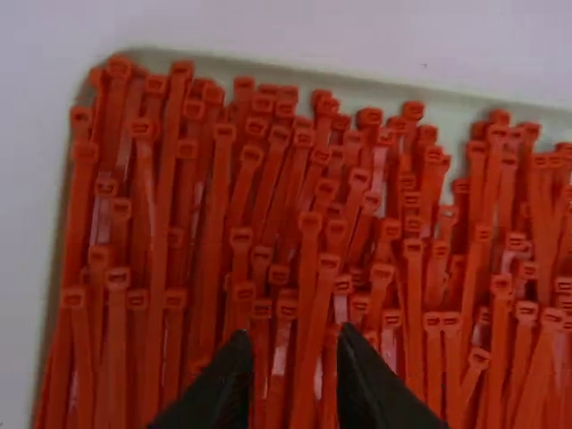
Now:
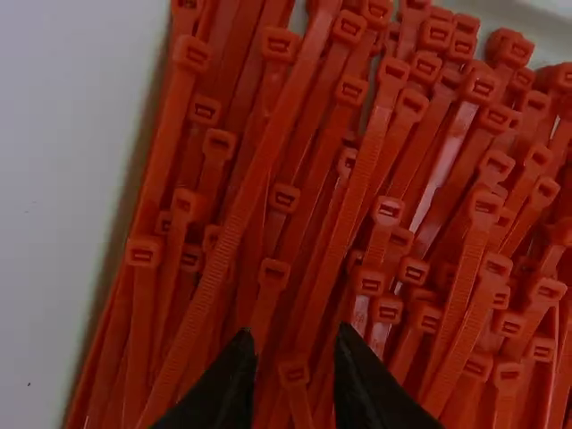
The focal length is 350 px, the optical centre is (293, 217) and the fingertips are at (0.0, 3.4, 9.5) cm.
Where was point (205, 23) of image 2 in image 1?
[96, 129]
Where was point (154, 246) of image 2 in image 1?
[81, 292]
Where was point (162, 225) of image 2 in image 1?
[85, 275]
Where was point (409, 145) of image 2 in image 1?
[259, 185]
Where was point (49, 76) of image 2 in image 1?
out of view
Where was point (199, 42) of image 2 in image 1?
[90, 143]
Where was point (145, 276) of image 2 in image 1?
[78, 315]
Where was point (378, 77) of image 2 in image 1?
[213, 138]
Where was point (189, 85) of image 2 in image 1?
[88, 174]
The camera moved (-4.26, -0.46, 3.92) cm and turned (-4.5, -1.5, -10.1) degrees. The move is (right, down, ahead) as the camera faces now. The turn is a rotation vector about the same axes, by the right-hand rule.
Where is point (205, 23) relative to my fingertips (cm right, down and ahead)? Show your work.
Match in image 1: (96, 129)
Lens distortion: small
With the camera's turn undone = (96, 129) rotated by (4.5, 1.5, 10.1) degrees = (124, 67)
Disparity in x = 124 - 205 = -81 px
Pixels from centre = 124 - 293 = -169 px
Depth = (focal length · move right - pixels from centre · move ahead) / disparity = (350 · (-4.26) - (-169) · 3.92) / (-81) = (-1491 - (-662.48)) / (-81) = -828.52 / (-81) = 10.2 cm
Right of the camera = (x - centre x) · depth / focal length = (205 - 293) · 10.2 / 350 = -2.6 cm
Down from the camera = (y - centre y) · depth / focal length = (23 - 217) · 10.2 / 350 = -5.7 cm
Offset = (right, down, depth) - fingertips = (-2.6, -5.7, 10.2) - (0.0, 3.4, 9.5) = (-2.6, -9.1, 0.7) cm
Between the fingers? no
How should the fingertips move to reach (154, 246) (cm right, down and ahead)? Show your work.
Match in image 1: (81, 292)
Lens distortion: small
With the camera's turn undone = (81, 292) rotated by (4.5, 1.5, 10.1) degrees = (88, 227)
Disparity in x = 88 - 154 = -66 px
Pixels from centre = 88 - 293 = -205 px
Depth = (focal length · move right - pixels from centre · move ahead) / disparity = (350 · (-4.26) - (-205) · 3.92) / (-66) = (-1491 - (-803.6)) / (-66) = -687.4 / (-66) = 10.4 cm
Right of the camera = (x - centre x) · depth / focal length = (154 - 293) · 10.4 / 350 = -4.1 cm
Down from the camera = (y - centre y) · depth / focal length = (246 - 217) · 10.4 / 350 = 0.9 cm
Offset = (right, down, depth) - fingertips = (-4.1, 0.9, 10.4) - (0.0, 3.4, 9.5) = (-4.1, -2.5, 0.9) cm
Between the fingers? no
